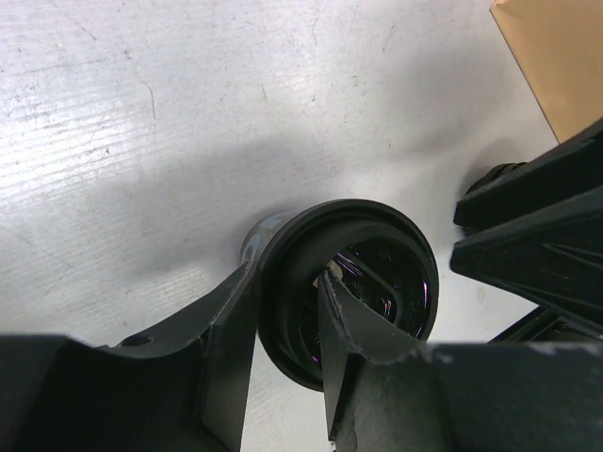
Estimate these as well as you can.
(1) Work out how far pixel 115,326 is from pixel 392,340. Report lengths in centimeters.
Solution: about 19.1 cm
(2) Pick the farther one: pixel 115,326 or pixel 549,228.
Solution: pixel 115,326
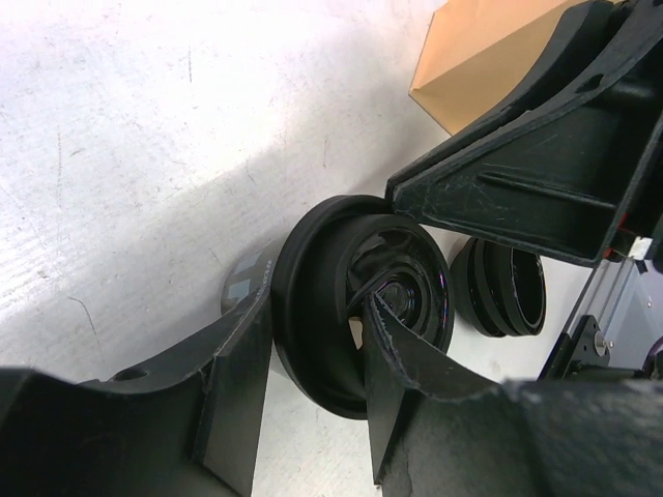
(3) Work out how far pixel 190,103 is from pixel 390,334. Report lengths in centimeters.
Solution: about 19.1 cm
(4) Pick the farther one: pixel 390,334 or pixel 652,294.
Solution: pixel 652,294
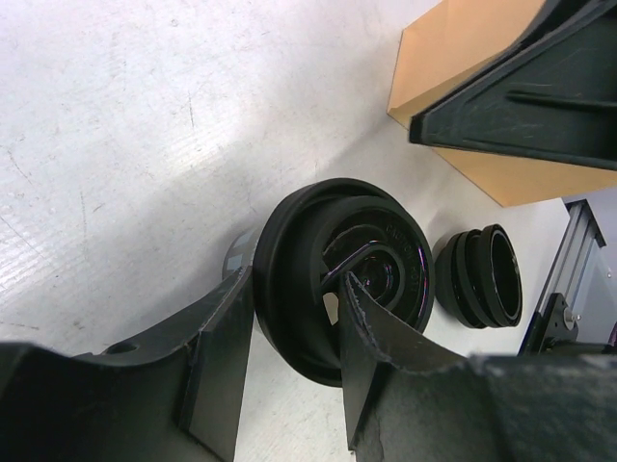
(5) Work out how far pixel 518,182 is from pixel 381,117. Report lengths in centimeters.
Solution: about 17.1 cm
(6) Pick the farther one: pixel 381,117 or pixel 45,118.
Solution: pixel 381,117
